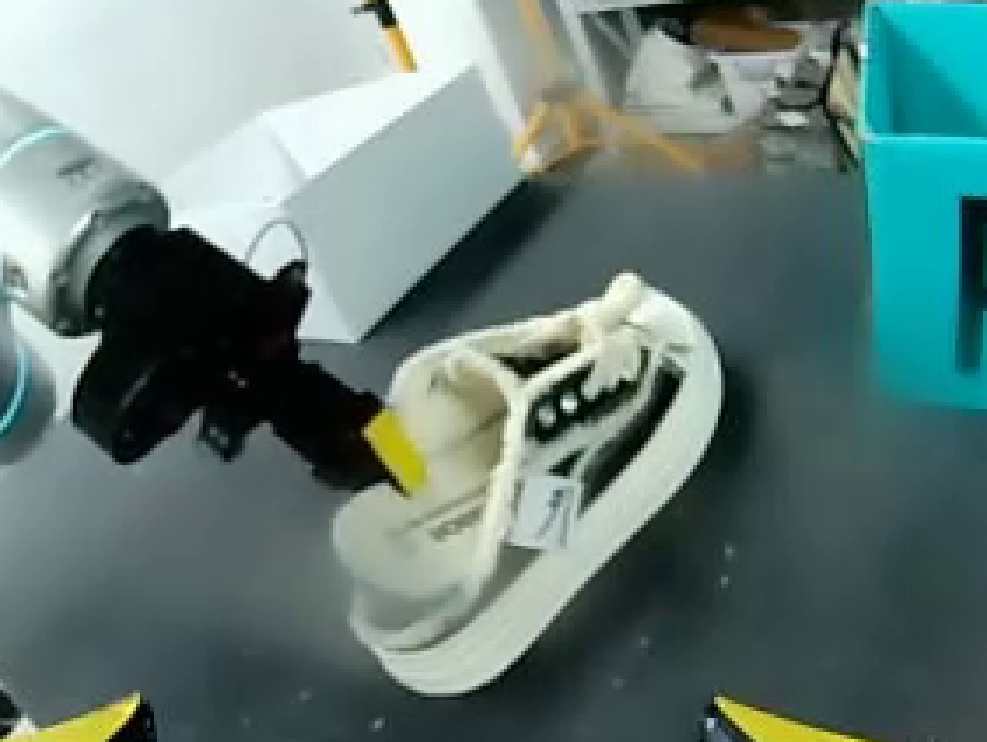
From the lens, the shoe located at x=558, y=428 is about 33 cm away.
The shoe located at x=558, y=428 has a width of 14 cm.
